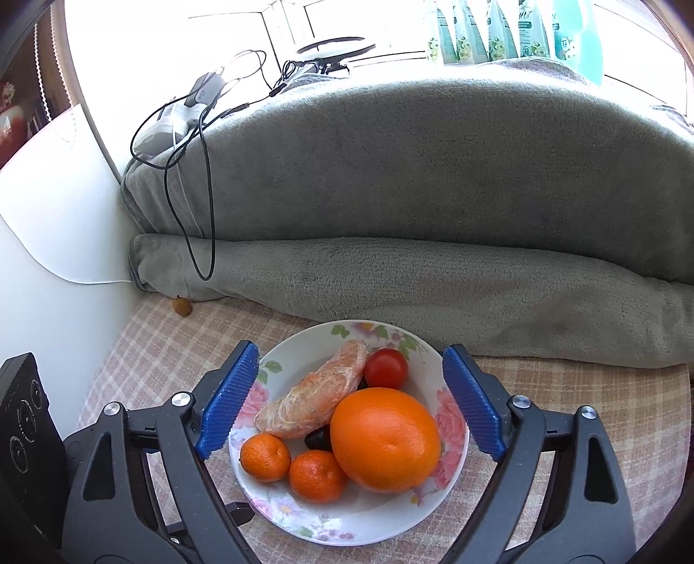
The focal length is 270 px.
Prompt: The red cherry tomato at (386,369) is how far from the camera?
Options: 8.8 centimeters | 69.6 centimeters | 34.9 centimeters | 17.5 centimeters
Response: 17.5 centimeters

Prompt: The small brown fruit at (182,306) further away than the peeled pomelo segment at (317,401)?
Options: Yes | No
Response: Yes

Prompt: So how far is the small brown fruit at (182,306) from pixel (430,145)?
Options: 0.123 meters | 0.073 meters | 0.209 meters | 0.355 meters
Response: 0.355 meters

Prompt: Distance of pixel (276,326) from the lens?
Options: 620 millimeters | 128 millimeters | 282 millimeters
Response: 282 millimeters

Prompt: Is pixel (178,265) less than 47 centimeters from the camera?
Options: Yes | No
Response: Yes

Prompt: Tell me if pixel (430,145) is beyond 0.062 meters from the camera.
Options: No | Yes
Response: Yes

